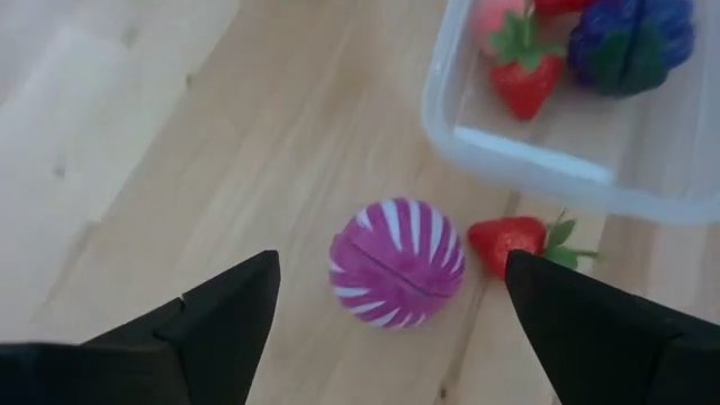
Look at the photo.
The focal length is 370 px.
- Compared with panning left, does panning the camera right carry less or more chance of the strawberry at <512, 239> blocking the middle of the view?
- More.
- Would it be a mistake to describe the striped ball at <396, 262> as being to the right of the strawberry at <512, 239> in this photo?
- Yes.
